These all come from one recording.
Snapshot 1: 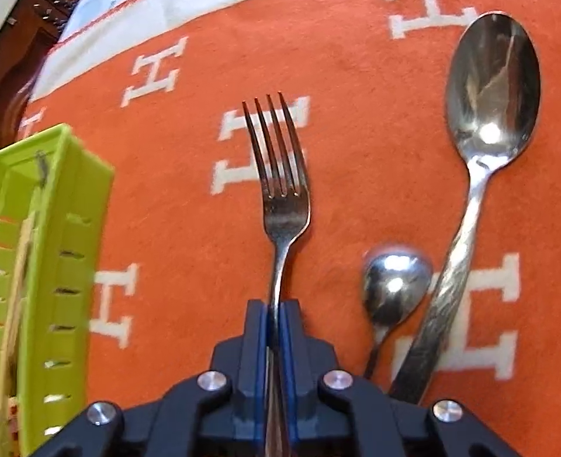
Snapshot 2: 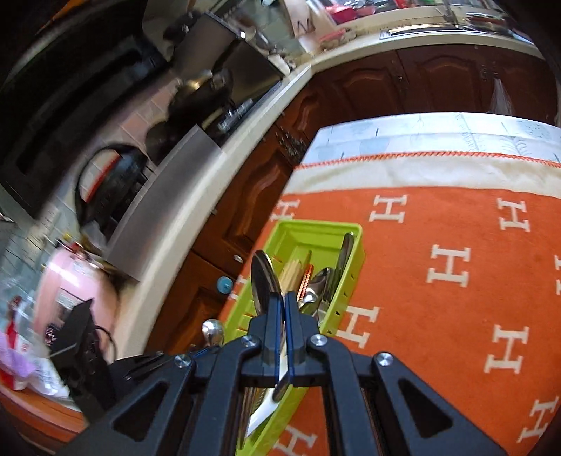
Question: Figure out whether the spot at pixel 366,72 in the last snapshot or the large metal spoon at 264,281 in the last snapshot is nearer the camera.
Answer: large metal spoon at 264,281 in the last snapshot

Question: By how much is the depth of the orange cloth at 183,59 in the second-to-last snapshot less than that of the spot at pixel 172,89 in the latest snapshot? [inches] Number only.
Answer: 21.5

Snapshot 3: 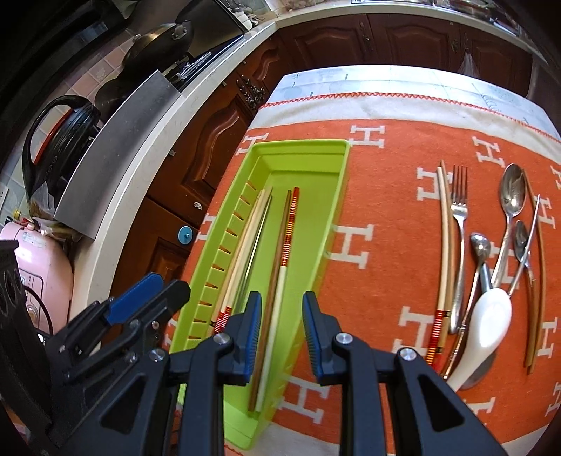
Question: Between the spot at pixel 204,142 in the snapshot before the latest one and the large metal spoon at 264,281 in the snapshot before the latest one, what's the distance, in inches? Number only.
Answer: 16.8

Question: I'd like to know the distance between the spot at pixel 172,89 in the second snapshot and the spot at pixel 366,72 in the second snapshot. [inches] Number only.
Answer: 34.4

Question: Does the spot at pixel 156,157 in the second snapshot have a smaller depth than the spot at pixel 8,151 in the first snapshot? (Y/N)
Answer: N

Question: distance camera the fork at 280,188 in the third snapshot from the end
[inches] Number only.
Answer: 5.8

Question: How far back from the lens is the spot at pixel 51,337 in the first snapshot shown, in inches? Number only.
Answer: 6.1

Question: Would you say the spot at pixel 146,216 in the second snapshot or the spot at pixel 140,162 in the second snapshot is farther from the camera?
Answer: spot at pixel 140,162 in the second snapshot

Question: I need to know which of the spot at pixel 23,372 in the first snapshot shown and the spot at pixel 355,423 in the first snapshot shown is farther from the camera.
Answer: spot at pixel 23,372 in the first snapshot shown

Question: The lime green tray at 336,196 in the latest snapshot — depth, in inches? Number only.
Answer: 6.5

